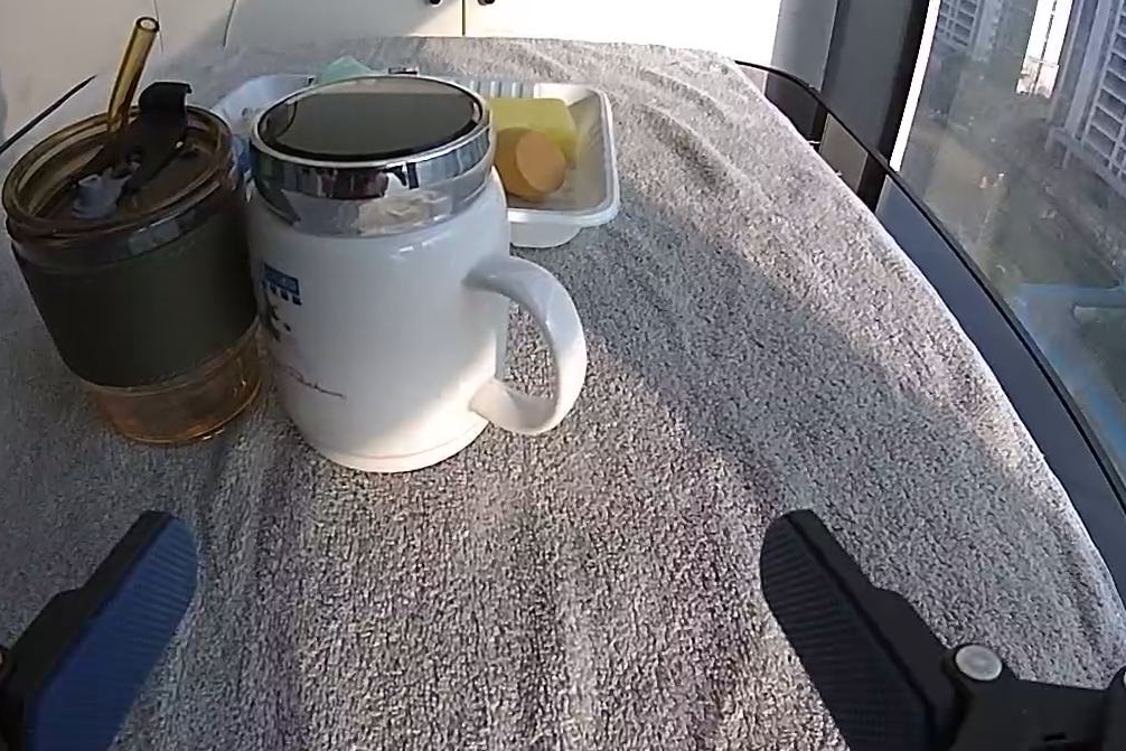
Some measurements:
Q: Looking from the amber tumbler in the image, is the grey towel @ (585,551) up or down?
A: down
Q: is the grey towel @ (585,551) left or right of the amber tumbler in this picture?
A: right
Q: The gripper's maximum opening is 20 centimeters. Is the white mug too wide to go between the fingers?
A: no
Q: With the white tray @ (591,199) as the goal, is the required motion of the amber tumbler to the left or to the right in the image?
A: right
Q: The white mug is fixed in place; which horizontal direction should the amber tumbler be shifted to reach it?
A: right
